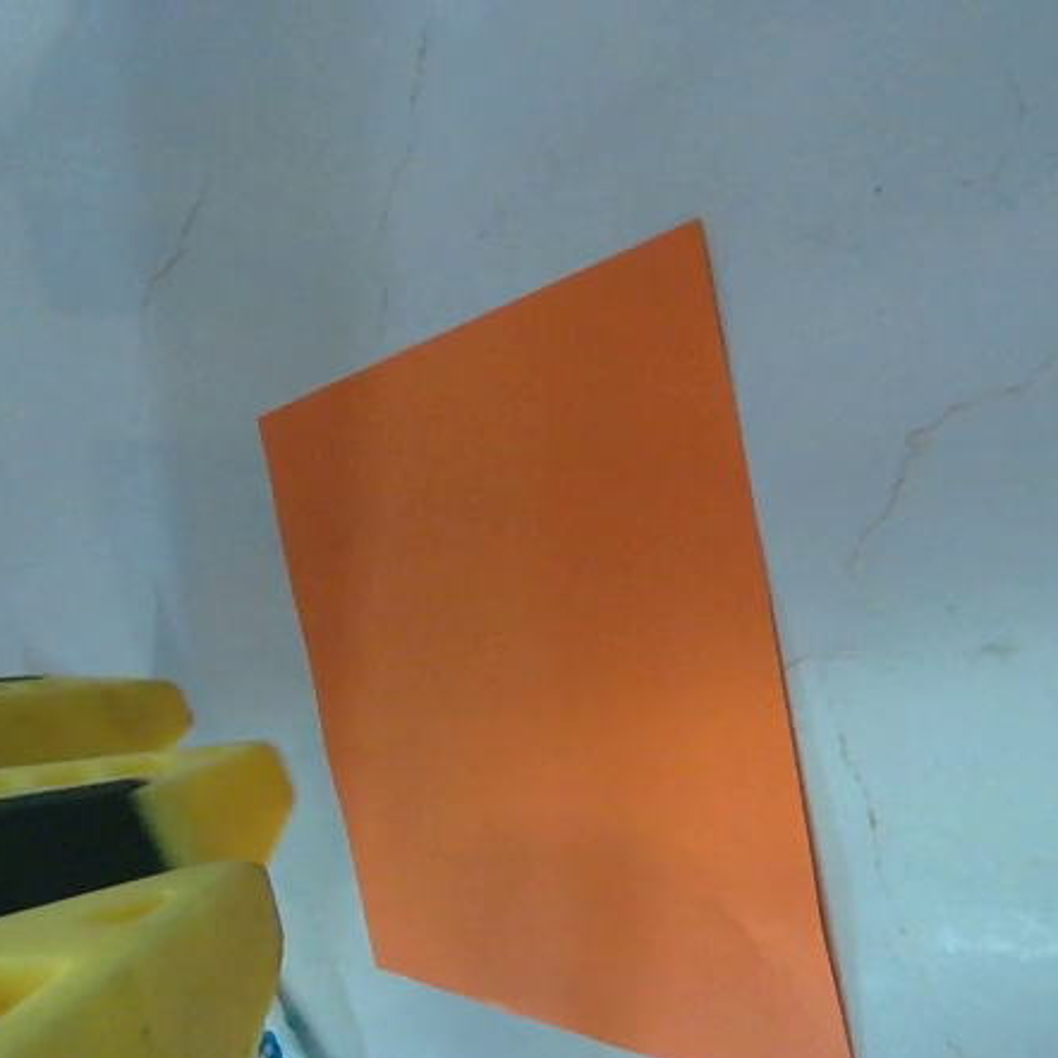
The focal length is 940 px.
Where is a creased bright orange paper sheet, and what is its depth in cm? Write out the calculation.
Location: (518, 513)
Edges: (480, 319), (616, 1044)
Apparent size = sqrt((616 - 480)^2 + (1044 - 319)^2) = 738 px
True size ≈ 19.6 cm
Depth = focal length * true size / apparent size = 940 * 19.6 / 738 = 25.0 cm
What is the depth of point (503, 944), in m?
0.280
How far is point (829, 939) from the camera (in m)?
0.201
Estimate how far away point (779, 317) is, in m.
0.183
